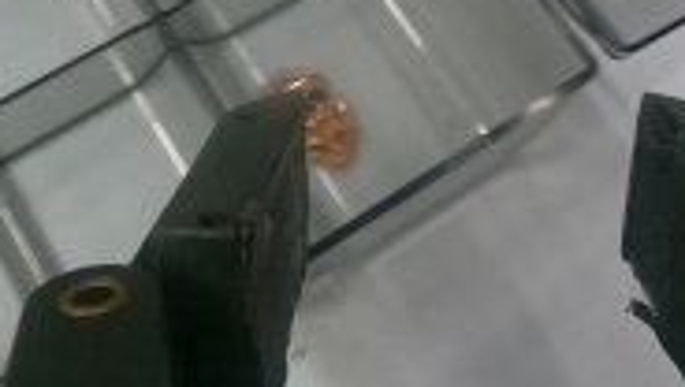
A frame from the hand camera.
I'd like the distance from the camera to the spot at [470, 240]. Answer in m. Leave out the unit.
0.184
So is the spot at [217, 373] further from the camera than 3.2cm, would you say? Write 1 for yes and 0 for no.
1
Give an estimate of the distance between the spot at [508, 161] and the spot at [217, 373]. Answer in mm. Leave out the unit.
124
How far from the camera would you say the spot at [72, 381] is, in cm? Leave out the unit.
6.2
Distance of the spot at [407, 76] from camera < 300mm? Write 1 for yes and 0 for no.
1
